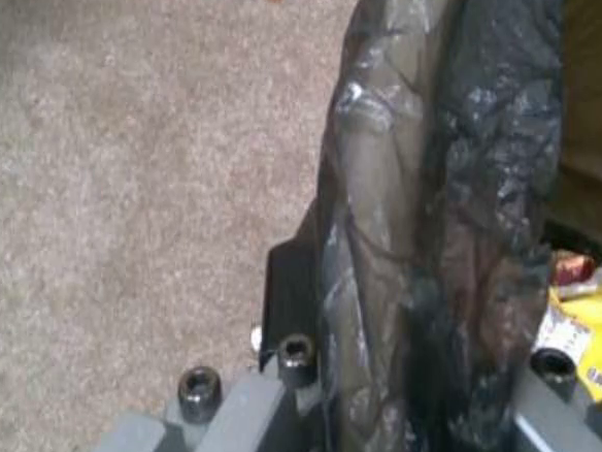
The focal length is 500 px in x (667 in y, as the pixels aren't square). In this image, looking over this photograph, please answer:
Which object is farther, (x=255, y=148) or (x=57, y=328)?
(x=255, y=148)

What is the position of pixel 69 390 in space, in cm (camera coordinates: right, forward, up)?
(-20.5, 44.6, -10.9)

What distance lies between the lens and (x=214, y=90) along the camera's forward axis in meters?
0.60

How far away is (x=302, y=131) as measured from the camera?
587mm

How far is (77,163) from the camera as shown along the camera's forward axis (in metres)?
0.54

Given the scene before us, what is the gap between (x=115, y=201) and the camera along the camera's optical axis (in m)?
0.53

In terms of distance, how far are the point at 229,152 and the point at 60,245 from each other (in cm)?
18.9

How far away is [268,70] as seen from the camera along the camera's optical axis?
2.041ft

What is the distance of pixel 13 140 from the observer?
0.55 m

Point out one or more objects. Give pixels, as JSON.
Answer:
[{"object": "bin", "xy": [443, 146]}]

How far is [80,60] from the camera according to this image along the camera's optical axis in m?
0.60

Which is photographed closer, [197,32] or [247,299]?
[247,299]

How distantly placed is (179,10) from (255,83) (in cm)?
13.8

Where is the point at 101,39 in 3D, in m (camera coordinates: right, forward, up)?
(-0.249, 0.622, 0.174)

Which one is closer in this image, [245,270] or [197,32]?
[245,270]

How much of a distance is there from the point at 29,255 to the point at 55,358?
0.09 metres

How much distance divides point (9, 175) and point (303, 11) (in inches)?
15.22

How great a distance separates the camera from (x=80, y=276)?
0.49 metres
